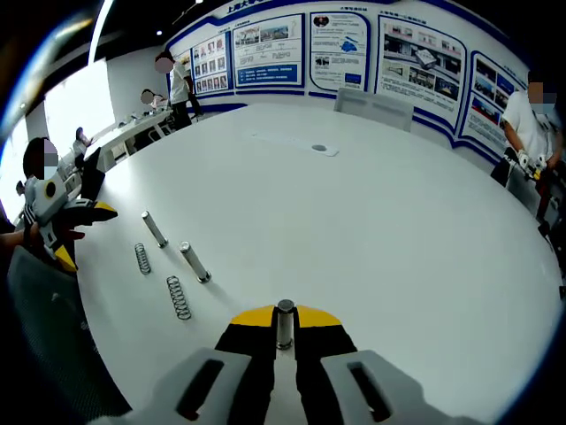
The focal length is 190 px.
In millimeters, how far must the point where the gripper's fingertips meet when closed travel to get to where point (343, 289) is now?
82

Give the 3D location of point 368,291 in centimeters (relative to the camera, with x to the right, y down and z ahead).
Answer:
(8.9, 7.9, 17.8)

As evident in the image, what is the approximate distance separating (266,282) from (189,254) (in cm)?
8.5

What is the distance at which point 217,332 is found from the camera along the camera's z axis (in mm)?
148

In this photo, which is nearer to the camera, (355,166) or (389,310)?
(389,310)

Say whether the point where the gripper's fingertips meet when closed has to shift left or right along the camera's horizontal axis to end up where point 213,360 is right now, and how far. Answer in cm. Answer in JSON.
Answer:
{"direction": "left", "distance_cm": 3.0}

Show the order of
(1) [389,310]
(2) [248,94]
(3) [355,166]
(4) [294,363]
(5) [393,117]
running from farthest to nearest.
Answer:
1. (2) [248,94]
2. (5) [393,117]
3. (3) [355,166]
4. (1) [389,310]
5. (4) [294,363]

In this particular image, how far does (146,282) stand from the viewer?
7.06 inches

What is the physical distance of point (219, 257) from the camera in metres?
0.214

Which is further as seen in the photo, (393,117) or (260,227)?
(393,117)

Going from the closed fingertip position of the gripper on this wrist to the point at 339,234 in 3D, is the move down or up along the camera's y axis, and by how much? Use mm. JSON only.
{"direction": "up", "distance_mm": 42}

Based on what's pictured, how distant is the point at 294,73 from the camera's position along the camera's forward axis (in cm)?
178.2

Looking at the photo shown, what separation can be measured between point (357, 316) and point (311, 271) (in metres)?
0.072

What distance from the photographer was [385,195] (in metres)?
0.307

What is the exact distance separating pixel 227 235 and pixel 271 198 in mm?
95

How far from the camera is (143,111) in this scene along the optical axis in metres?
2.710

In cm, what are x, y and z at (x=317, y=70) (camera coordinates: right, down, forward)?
(35.3, -171.6, 163.1)

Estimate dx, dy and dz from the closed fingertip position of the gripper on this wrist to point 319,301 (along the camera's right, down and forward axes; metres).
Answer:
(0.030, 0.022, 0.049)

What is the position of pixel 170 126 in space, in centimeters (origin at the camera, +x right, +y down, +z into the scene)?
(-147.5, -117.9, 181.8)

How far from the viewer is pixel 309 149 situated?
445 mm

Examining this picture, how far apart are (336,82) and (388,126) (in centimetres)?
139.8

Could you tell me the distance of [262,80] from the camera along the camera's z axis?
2.040 meters

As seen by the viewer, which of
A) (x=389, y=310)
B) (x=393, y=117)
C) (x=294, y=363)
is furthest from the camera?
(x=393, y=117)

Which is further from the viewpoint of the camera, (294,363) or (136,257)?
(136,257)

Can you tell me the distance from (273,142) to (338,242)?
363mm

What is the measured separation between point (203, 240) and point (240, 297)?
10.1cm

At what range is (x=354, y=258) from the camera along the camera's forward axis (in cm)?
21.1
